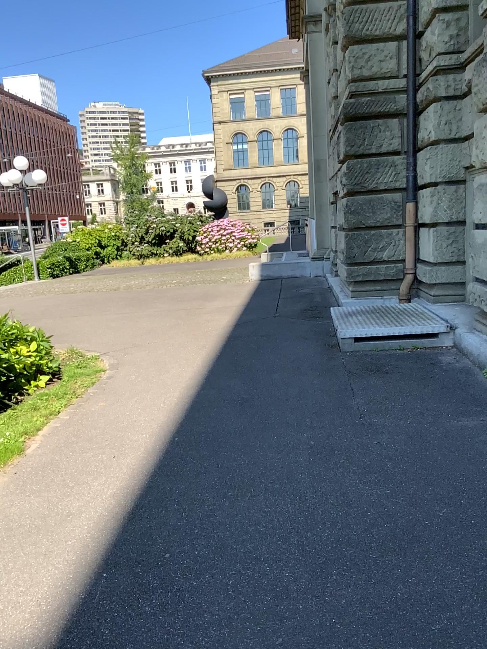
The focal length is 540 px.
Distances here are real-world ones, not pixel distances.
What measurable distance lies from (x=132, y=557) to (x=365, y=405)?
215 centimetres

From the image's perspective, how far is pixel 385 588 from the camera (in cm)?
209

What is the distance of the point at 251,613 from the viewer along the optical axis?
2.01m

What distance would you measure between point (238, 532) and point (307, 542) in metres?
0.33

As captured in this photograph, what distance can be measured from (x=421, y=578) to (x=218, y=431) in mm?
1843

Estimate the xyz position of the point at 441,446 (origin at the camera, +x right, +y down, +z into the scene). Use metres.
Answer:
(1.19, 0.77, 3.23)

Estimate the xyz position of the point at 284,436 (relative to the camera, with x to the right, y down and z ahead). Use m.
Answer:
(0.28, 0.79, 3.57)

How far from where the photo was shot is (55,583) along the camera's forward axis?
2.27 meters

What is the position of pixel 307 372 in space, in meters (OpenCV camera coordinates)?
(0.58, 0.50, 4.83)

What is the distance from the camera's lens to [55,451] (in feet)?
11.8

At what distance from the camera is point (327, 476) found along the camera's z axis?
2.99m

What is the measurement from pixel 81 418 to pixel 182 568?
2.13 meters

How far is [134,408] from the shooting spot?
4.27 meters

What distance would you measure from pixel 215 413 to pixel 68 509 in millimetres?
1430

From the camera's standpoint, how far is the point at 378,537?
7.91 ft

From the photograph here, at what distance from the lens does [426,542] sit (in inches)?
92.4

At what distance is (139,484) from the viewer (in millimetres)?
3076
